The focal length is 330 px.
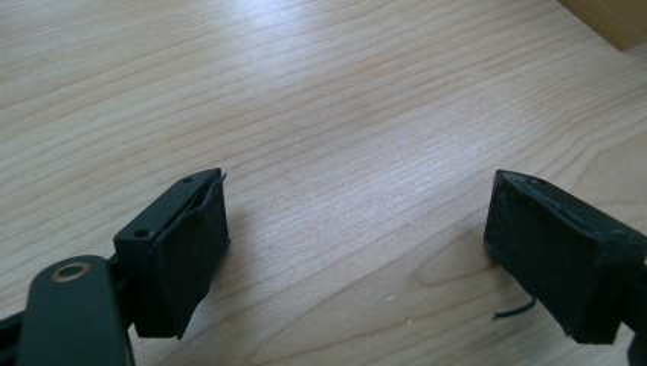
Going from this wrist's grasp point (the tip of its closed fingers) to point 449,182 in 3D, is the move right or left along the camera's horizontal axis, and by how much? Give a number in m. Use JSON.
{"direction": "right", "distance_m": 0.033}

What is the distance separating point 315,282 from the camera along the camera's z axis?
98 millimetres

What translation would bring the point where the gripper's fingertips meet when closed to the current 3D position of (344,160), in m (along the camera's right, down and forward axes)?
(-0.002, -0.015, 0.003)

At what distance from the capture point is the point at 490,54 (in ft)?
0.454

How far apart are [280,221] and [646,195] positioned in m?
0.121

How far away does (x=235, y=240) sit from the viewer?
104 millimetres

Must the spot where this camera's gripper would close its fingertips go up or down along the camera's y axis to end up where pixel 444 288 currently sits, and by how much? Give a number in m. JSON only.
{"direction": "down", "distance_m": 0.024}

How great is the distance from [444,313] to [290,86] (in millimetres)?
97

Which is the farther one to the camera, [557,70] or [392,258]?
[557,70]

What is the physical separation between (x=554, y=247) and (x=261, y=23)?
0.138 metres

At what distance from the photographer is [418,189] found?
111 millimetres

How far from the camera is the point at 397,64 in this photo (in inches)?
5.34

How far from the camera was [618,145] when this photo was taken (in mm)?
118

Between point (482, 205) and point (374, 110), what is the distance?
0.051 meters

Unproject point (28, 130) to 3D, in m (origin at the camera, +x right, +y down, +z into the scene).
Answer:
(-0.110, -0.020, 0.123)

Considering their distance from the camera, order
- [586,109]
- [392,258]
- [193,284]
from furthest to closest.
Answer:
1. [586,109]
2. [392,258]
3. [193,284]

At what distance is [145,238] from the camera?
6.0cm

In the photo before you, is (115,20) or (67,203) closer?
(67,203)

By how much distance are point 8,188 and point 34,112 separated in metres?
0.032

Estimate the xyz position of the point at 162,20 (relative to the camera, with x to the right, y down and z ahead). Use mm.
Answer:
(-73, -73, 148)

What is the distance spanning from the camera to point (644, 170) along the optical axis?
113 mm

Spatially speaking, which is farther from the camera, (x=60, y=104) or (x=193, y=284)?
(x=60, y=104)

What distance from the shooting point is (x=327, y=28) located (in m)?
0.146

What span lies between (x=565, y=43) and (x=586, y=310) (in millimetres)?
127

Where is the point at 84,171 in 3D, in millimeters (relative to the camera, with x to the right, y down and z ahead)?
(-84, -4, 115)

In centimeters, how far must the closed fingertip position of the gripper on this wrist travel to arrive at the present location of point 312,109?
4.0

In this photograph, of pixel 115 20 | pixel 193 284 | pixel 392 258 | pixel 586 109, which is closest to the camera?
pixel 193 284
